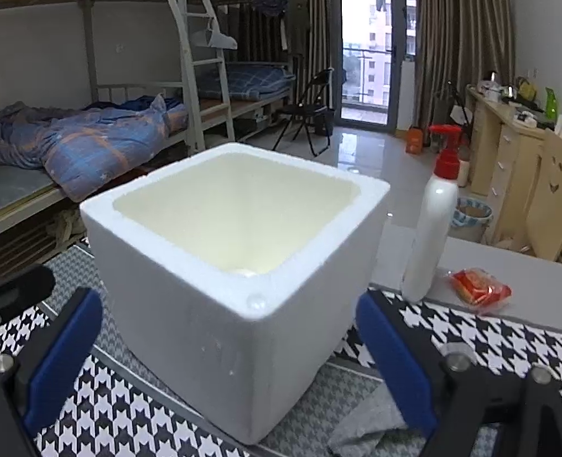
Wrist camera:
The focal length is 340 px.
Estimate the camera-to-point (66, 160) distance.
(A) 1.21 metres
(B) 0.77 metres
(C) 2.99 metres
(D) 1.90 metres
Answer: A
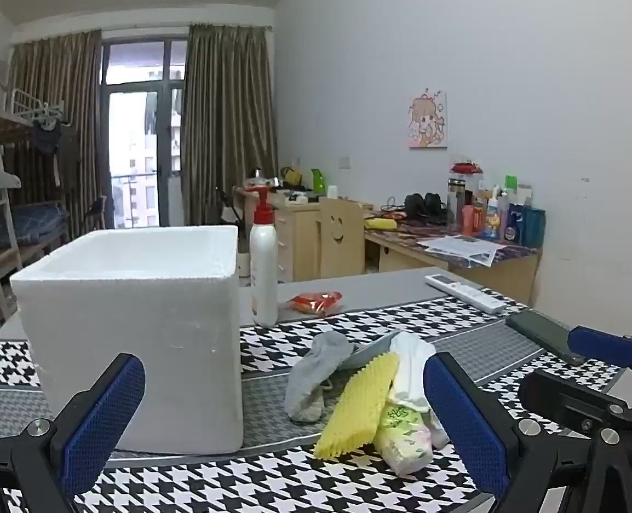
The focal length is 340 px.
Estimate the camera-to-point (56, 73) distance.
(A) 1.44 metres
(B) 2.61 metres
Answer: B
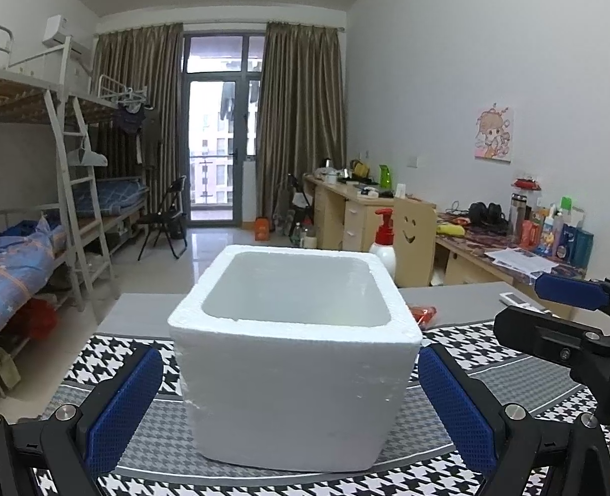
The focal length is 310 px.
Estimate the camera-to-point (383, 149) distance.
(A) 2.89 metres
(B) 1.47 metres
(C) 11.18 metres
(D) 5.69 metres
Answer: A
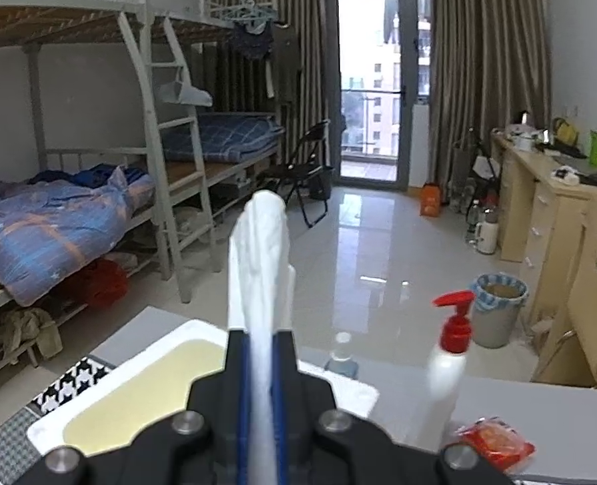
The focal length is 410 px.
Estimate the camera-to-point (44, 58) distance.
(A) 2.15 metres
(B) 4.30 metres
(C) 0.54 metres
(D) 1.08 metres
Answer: A
